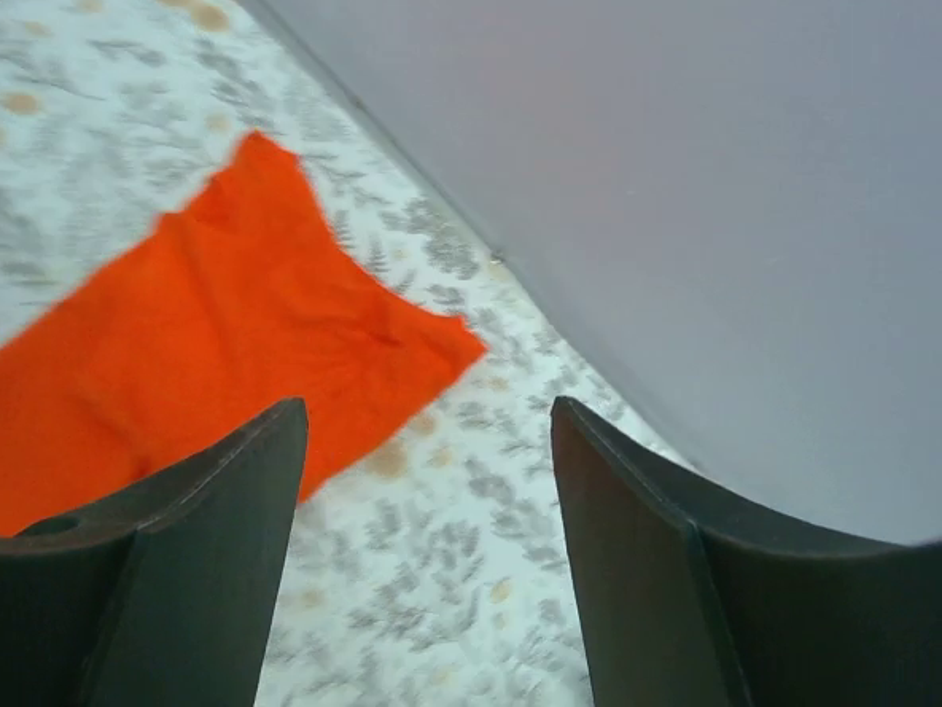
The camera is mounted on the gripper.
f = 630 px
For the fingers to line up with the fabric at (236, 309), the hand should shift 0.134 m to the left.
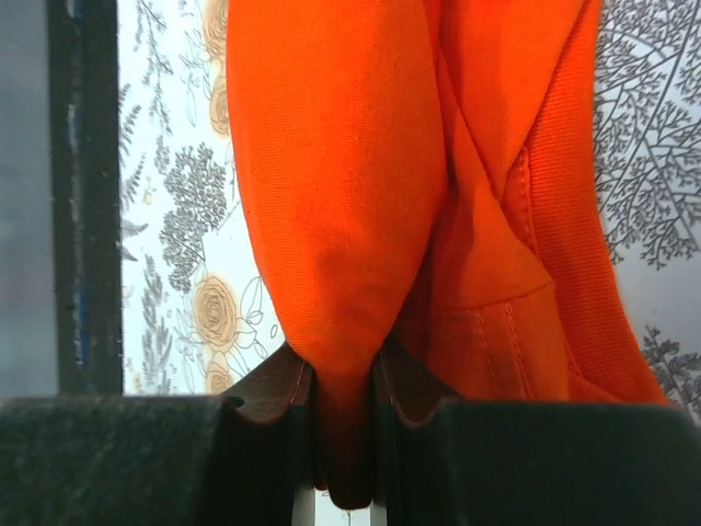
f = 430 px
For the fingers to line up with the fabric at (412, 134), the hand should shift 0.016 m to the right.
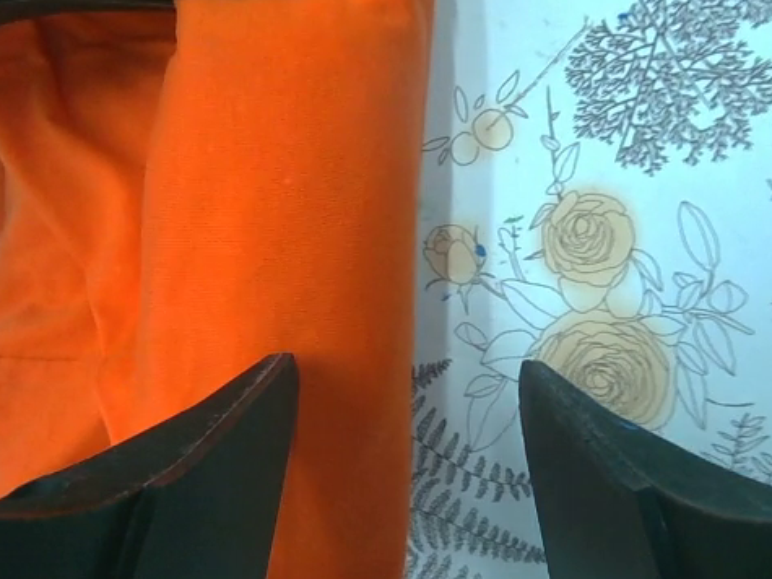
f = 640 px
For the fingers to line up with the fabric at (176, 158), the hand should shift 0.059 m to the left.
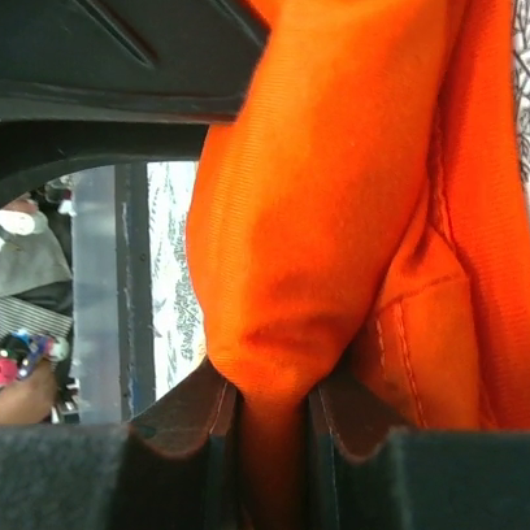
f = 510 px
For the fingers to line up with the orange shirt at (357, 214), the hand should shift 0.015 m to the right.
